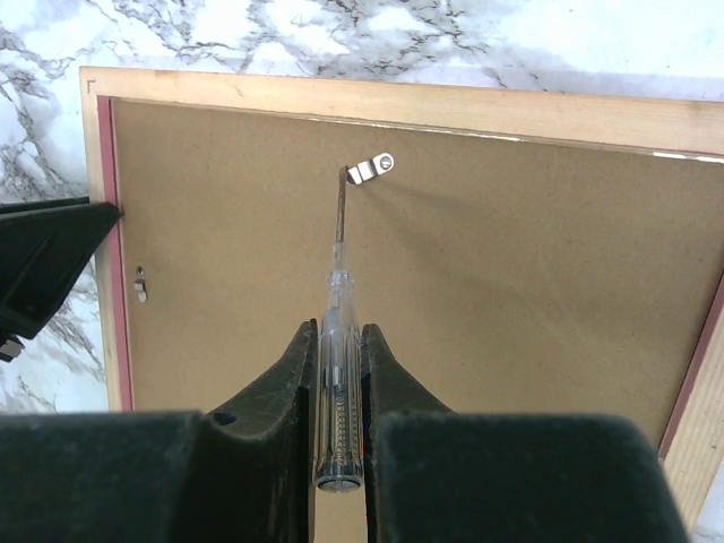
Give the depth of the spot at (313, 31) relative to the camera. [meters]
0.203 m.

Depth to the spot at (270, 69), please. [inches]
8.6 in.

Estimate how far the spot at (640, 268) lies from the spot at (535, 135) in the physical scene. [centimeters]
6.2 cm.

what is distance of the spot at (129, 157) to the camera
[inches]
10.3 in.

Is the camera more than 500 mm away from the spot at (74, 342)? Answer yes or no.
No.

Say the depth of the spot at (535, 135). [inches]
6.1 in.

